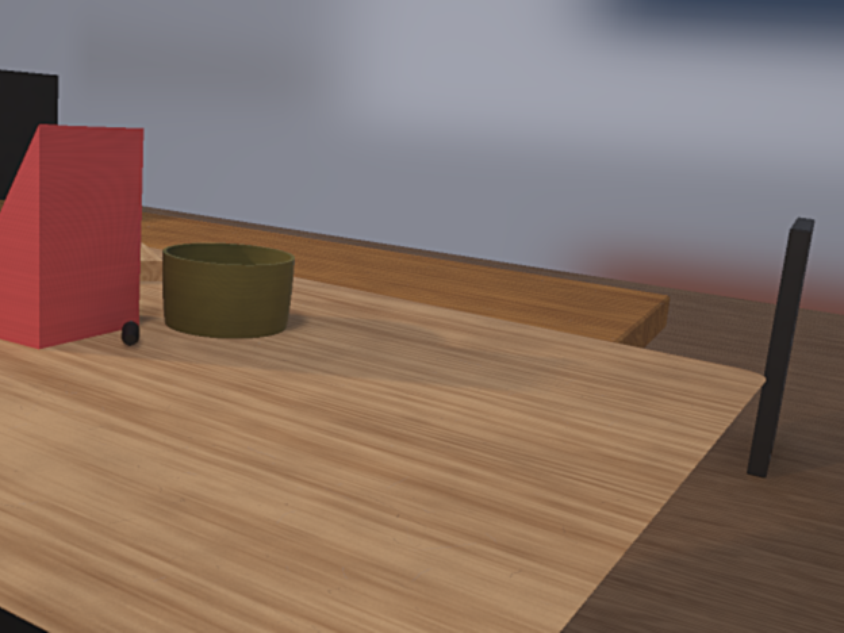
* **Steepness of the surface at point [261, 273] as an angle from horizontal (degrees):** 90
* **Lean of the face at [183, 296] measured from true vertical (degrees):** 3
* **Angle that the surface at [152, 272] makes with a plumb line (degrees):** 0
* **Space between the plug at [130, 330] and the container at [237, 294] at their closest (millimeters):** 21
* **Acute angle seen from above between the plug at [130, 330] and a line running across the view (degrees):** 73
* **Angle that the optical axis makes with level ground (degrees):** 13
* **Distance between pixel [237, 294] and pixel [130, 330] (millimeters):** 62
